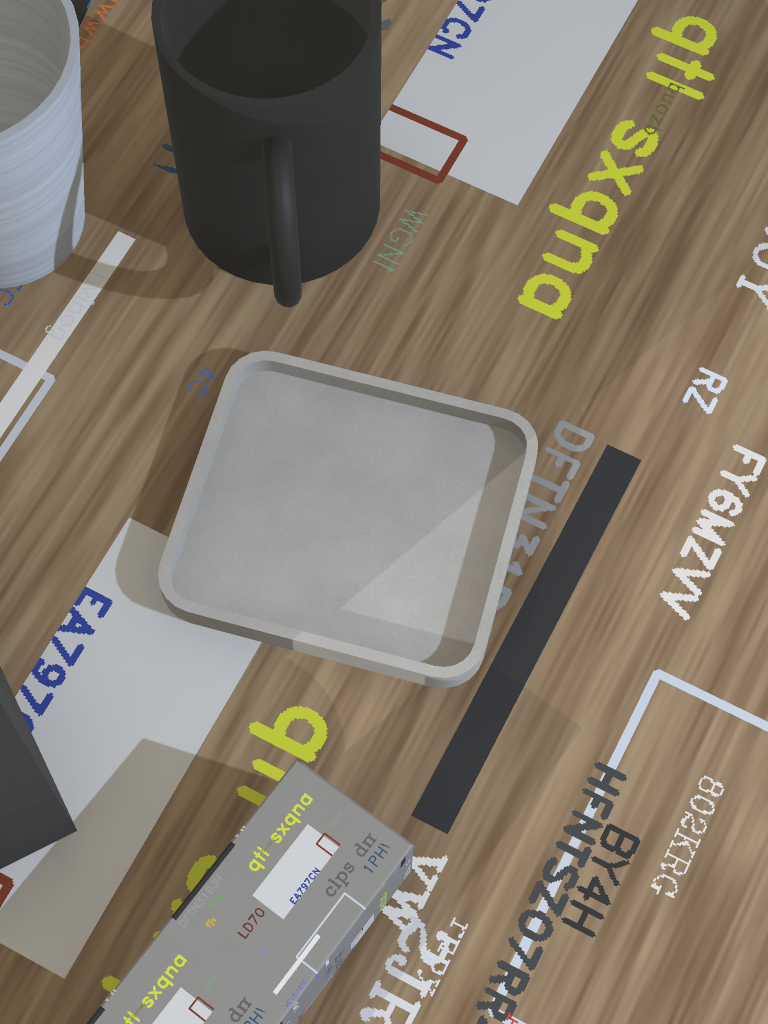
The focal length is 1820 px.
The breadth of the tray is about 12 cm.
